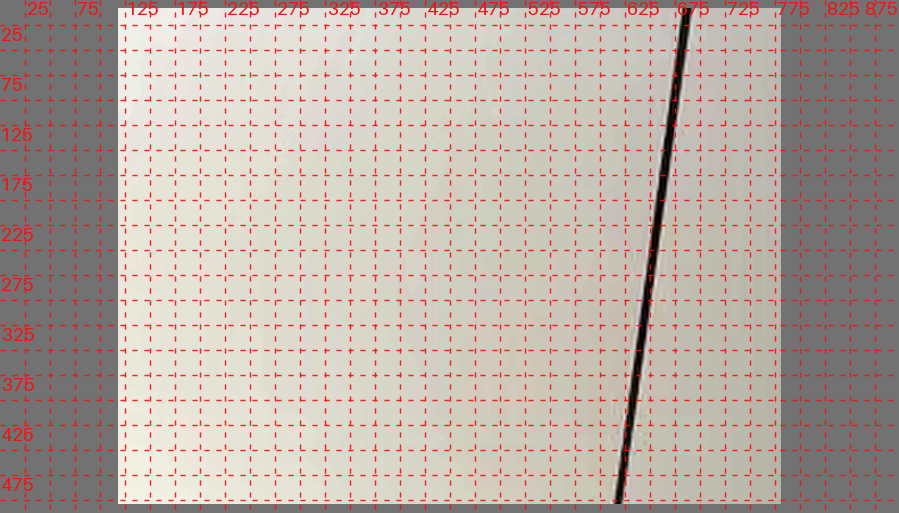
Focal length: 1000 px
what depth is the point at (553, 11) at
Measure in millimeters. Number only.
478
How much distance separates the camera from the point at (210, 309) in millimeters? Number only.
546
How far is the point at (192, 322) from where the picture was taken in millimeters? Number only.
550
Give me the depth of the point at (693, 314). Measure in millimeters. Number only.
506
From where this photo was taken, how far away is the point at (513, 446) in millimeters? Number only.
541
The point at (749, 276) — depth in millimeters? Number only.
497
